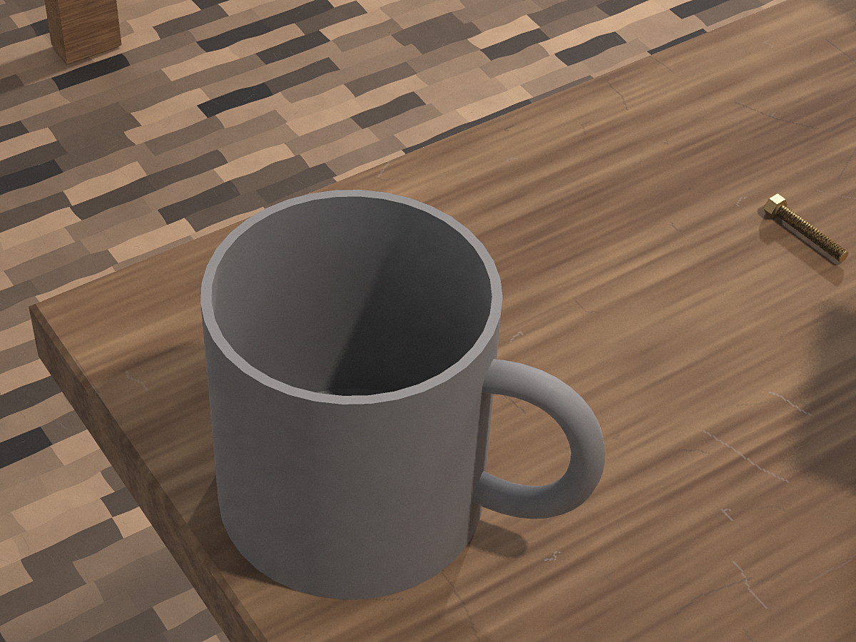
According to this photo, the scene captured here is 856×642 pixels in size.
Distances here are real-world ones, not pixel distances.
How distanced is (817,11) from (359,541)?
0.36m

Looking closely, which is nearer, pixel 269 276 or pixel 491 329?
pixel 491 329

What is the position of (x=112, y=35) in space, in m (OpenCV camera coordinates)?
(-0.367, -0.332, 1.964)

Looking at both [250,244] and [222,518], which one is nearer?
[250,244]

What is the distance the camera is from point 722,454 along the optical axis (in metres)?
0.56

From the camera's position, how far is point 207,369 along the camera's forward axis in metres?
0.49

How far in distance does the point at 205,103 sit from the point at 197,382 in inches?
54.48

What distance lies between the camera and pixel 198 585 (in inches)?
21.33

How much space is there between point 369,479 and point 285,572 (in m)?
0.06

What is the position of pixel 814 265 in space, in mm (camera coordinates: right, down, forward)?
(142, -20, 623)

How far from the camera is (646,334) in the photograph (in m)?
0.60

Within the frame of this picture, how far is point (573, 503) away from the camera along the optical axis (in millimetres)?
499

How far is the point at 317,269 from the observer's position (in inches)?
20.67

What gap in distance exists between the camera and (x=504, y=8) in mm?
2064

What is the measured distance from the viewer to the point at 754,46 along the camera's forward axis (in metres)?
0.71

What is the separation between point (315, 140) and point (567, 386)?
1432mm

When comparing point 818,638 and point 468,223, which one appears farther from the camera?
point 468,223
